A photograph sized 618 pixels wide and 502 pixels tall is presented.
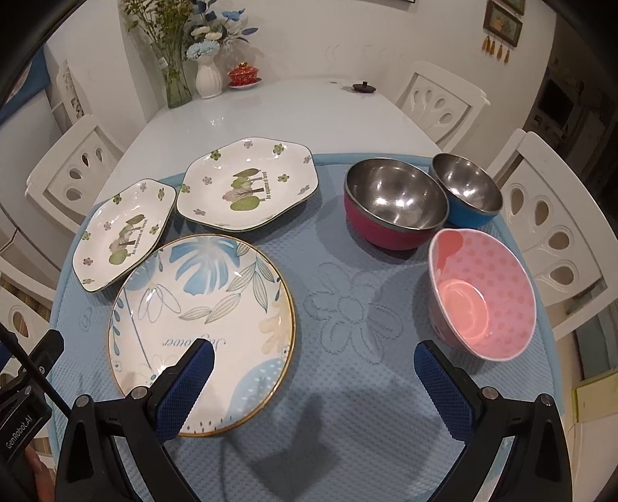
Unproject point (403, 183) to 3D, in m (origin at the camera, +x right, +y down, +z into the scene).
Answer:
(0.107, -0.105, 0.248)

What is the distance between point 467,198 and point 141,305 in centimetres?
42.4

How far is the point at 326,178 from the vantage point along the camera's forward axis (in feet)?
1.00

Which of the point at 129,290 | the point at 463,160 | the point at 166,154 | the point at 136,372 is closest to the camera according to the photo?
the point at 136,372

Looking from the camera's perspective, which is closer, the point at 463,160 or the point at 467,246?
the point at 467,246

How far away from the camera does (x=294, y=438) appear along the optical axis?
0.16 metres

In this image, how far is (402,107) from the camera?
0.60 metres

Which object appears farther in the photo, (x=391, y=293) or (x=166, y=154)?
(x=166, y=154)

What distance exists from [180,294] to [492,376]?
1.101 ft

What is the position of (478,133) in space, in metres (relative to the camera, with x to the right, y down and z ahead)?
(0.379, -0.316, 0.367)

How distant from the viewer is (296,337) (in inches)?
8.05

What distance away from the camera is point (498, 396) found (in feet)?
0.18

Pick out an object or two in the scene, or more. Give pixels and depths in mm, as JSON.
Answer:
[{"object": "white table", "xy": [270, 112], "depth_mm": 451}, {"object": "round leaf-print plate", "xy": [201, 309], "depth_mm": 209}, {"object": "red steel bowl", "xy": [394, 205], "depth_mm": 257}, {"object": "pink dotted bowl", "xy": [483, 294], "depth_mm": 216}, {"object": "blue mat", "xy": [348, 386], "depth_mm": 183}, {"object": "blue steel bowl", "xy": [467, 189], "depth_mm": 267}]

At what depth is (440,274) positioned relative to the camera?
218 mm

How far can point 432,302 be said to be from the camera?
17.8cm

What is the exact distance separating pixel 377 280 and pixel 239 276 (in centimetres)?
13.6

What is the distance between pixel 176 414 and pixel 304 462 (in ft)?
0.46

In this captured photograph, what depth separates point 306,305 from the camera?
0.22 metres
